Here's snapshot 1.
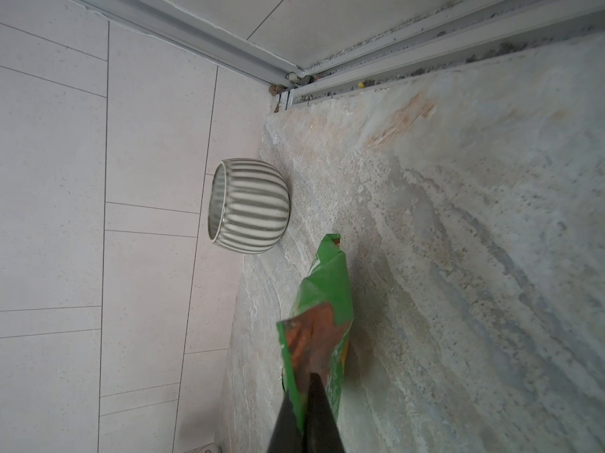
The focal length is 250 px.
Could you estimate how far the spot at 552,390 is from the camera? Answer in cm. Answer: 9.5
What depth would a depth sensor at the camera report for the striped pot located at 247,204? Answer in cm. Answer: 25.4
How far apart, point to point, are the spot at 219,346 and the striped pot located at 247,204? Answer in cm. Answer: 34.5
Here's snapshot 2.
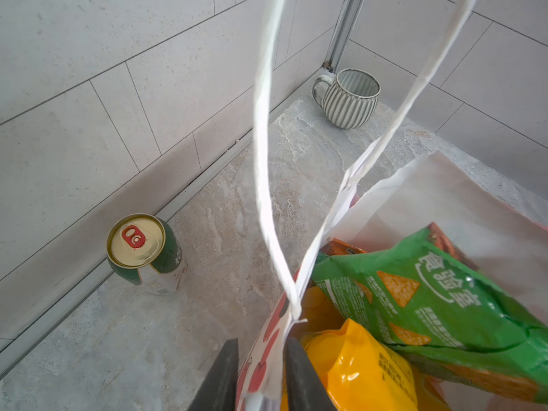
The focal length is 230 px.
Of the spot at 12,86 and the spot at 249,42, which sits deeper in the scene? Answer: spot at 249,42
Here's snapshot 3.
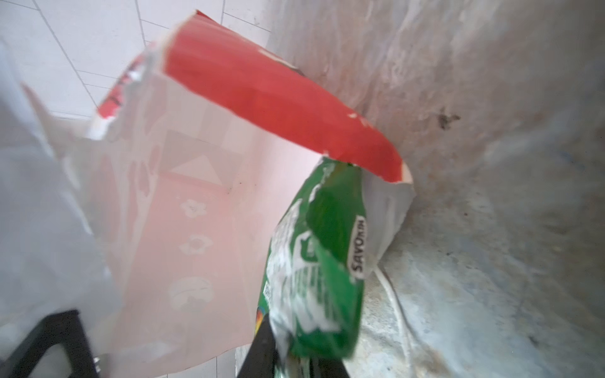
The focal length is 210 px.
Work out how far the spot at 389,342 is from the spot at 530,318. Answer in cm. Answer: 7.4
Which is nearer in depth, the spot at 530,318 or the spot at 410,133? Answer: spot at 530,318
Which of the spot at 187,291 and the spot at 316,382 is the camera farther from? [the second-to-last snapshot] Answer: spot at 187,291
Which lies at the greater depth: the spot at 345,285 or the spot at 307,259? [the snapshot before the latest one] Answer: spot at 345,285
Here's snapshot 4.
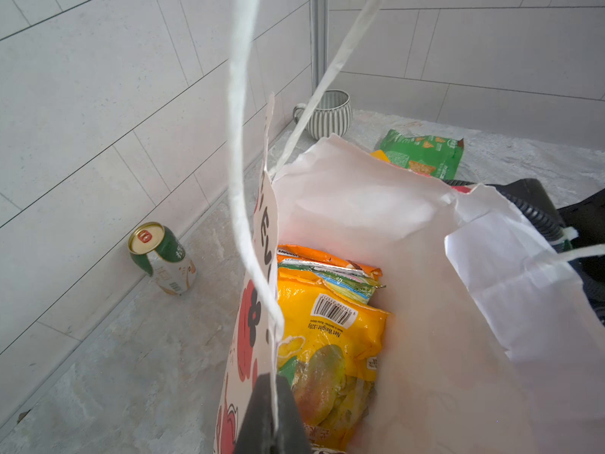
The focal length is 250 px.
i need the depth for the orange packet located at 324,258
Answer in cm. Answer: 27.1
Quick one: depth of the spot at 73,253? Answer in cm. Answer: 33.4
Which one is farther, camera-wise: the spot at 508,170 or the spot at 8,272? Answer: spot at 508,170
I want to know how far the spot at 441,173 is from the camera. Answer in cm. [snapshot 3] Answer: 10.5
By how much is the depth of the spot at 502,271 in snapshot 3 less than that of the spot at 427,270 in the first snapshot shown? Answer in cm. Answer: 6.1
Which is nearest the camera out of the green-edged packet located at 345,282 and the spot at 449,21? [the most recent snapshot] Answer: green-edged packet located at 345,282
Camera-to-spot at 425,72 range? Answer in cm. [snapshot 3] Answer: 11.3
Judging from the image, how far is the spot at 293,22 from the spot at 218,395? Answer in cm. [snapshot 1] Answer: 59.5
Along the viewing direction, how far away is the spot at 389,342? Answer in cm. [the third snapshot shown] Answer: 13.2
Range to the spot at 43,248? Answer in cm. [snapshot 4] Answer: 29.9
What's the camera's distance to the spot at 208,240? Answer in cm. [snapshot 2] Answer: 34.7
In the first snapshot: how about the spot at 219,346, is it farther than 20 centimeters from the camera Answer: Yes
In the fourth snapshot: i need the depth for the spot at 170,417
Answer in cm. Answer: 29.8
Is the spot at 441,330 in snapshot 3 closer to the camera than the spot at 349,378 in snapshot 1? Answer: Yes
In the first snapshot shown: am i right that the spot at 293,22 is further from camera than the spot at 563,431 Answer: Yes
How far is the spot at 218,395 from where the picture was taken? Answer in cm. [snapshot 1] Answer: 50.6
